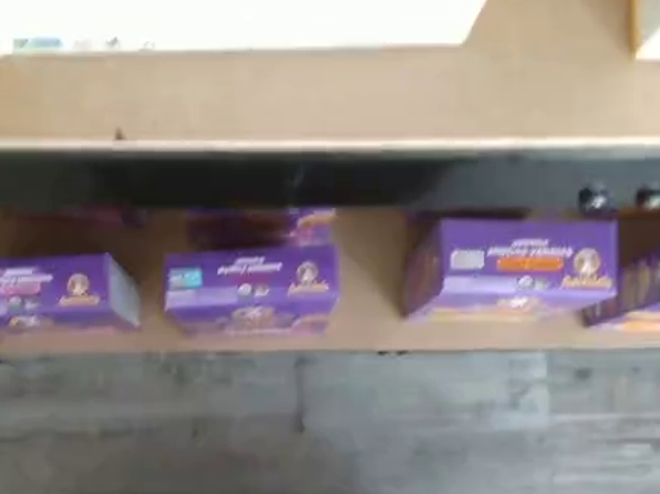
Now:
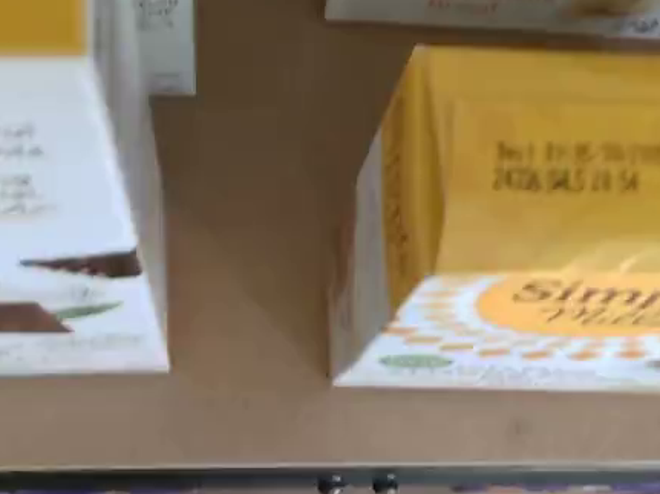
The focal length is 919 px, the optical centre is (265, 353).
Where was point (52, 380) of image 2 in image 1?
[343, 55]
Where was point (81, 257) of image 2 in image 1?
out of view
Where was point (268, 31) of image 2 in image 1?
out of view
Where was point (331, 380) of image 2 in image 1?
[637, 51]
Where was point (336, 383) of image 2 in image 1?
[644, 52]
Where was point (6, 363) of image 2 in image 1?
[329, 7]
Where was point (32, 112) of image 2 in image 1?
out of view
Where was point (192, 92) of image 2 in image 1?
out of view
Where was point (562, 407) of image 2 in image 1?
out of view
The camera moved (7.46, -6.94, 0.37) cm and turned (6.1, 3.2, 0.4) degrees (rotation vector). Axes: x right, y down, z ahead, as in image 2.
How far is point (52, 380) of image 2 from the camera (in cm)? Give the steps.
In image 1: (343, 55)
Lens distortion: small
Without the rotation = (343, 55) rotated by (-6.1, -3.2, -0.4) degrees = (288, 160)
Shift in x = 288 - 52 = 236 px
Pixels from centre = 288 - 265 = 23 px
Depth = (focal length * move right - pixels from centre * move ahead) / shift = (919 * 7.46 - 23 * 0.37) / 236 = (6855.74 - 8.51) / 236 = 6847.23 / 236 = 29.0 cm
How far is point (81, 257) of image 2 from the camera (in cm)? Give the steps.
In image 1: out of view, so can't triangulate
Depth ~ 16.9 cm
